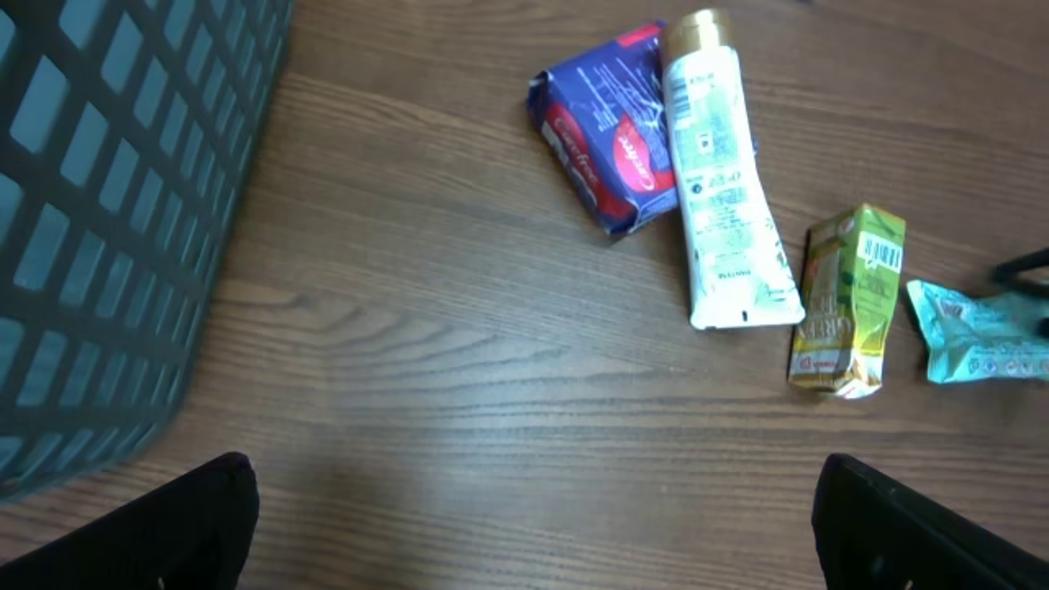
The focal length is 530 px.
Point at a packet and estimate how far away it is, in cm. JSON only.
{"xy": [854, 261], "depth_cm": 37.5}
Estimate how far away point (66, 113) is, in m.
0.16
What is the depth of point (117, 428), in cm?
23.6
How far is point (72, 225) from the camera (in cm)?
17.4
